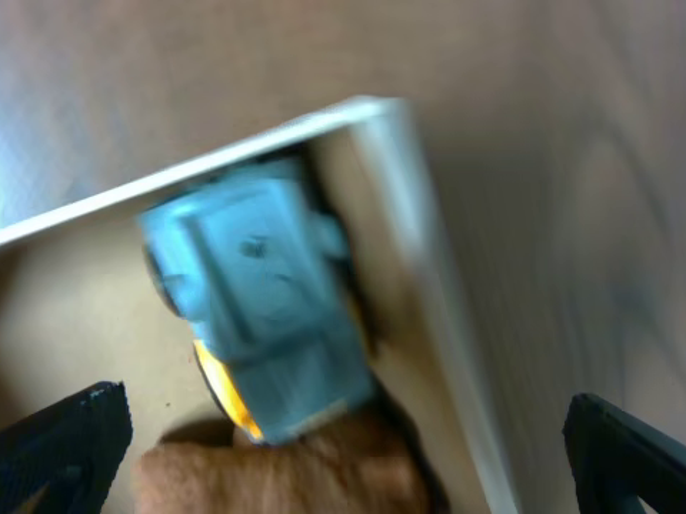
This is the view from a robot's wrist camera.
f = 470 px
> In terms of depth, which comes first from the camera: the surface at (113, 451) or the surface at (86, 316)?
surface at (113, 451)
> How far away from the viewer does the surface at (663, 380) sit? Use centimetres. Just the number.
30.9
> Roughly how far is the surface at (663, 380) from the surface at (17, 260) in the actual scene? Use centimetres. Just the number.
37.4
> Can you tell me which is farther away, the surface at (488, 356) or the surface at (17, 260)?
surface at (488, 356)
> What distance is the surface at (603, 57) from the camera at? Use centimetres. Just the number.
25.4
